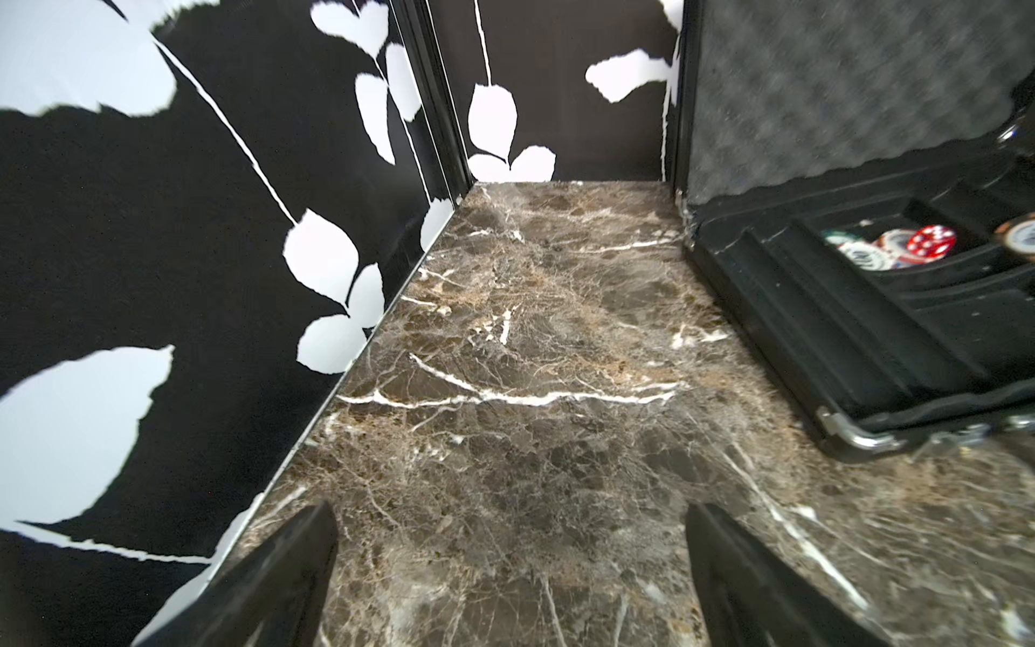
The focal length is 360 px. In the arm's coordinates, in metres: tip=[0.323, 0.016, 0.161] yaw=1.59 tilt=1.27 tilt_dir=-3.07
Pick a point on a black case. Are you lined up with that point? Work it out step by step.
Black case: at (896, 356)
Spot straight below the gripper: (552, 616)
Error right in the picture ≈ 0.239 m
Error up in the picture ≈ 0.120 m
Picture right, in the arm's axes = (cos(yaw), sin(yaw)) = (cos(1.59), sin(1.59)) = (-0.019, 1.000)
Picture up, in the arm's axes = (-sin(yaw), cos(yaw)) = (-1.000, -0.019)
Move = error right * picture right + error up * picture up = 0.239 * (-0.019, 1.000) + 0.120 * (-1.000, -0.019) = (-0.125, 0.237) m
Goal = tip + move = (0.323, 0.016) + (-0.125, 0.237) = (0.198, 0.253) m
Distance to move = sqrt((-0.125)^2 + 0.237^2) = 0.268 m
Lined up (within 0.02 m)? 0.268 >= 0.02, so no
